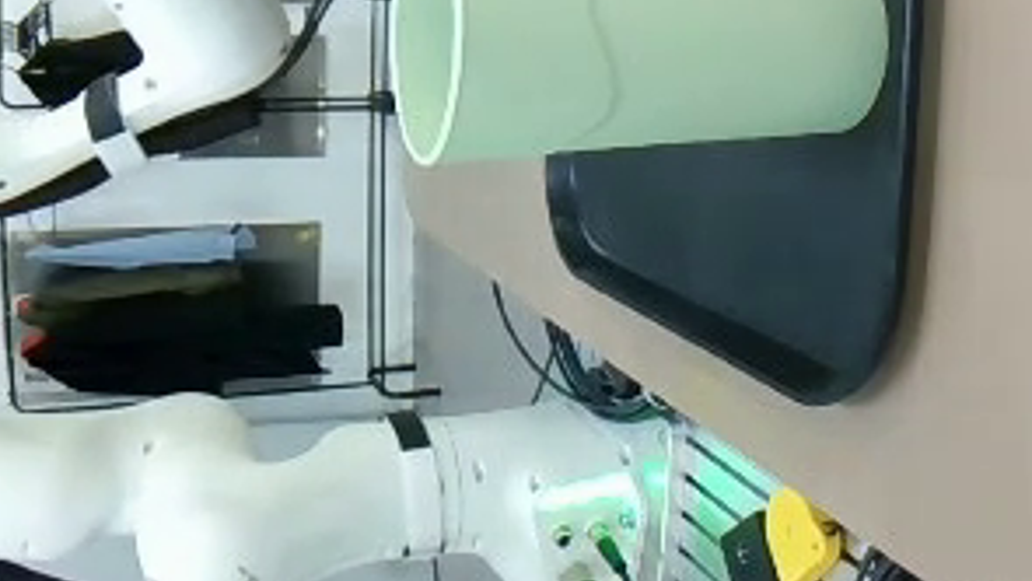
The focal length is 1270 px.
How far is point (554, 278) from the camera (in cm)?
76.2
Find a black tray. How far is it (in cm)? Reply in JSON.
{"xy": [764, 246], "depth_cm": 52.0}
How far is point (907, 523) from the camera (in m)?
0.439
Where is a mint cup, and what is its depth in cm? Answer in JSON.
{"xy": [554, 33], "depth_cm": 37.4}
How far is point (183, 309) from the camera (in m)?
3.920
